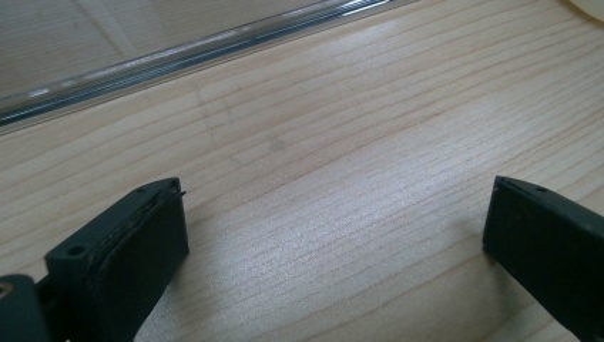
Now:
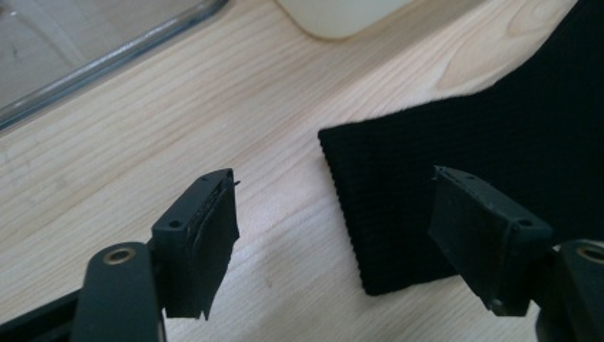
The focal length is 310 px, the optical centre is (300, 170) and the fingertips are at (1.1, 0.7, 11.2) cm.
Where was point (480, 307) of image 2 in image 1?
out of view
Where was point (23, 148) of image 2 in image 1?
[221, 92]
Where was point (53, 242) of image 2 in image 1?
[272, 223]
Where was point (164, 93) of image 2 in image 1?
[404, 56]
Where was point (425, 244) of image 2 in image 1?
out of view
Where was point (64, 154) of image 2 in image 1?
[278, 107]
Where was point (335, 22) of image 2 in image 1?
out of view
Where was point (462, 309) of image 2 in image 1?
out of view
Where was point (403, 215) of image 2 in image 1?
out of view
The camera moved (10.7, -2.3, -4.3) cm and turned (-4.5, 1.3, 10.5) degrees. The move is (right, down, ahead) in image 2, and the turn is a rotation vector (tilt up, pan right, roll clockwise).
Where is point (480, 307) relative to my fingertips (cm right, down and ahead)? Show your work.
In image 1: out of view, so can't triangulate
Depth ≈ 12.1 cm
Right of the camera = (x - centre x) × depth / focal length = (480 - 300) × 12.1 / 310 = 7.0 cm
Down from the camera = (y - centre y) × depth / focal length = (307 - 170) × 12.1 / 310 = 5.3 cm
Offset = (right, down, depth) - fingertips = (7.0, 5.3, 12.1) - (1.1, 0.7, 11.2) = (5.9, 4.6, 0.9) cm
Is that point where the fingertips would close? no
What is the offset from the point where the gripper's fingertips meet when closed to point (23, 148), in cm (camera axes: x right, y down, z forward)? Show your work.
In image 1: (221, 92)
Lens distortion: small
Corrected for the turn = (221, 92) rotated by (4.5, -1.3, -10.5) degrees = (196, 82)
Disparity in x = 196 - 23 = 173 px
Pixels from centre = 196 - 300 = -104 px
Depth = (focal length × move right - pixels from centre × move ahead) / disparity = (310 × 10.7 - (-104) × (-4.3)) / 173 = (3317 - 447.2) / 173 = 2869.8 / 173 = 16.6 cm
Right of the camera ≈ -15.0 cm
Down from the camera ≈ -1.2 cm
Offset = (right, down, depth) - fingertips = (-15.0, -1.2, 16.6) - (1.1, 0.7, 11.2) = (-16.1, -1.9, 5.4) cm
Is that point where the fingertips would close? no
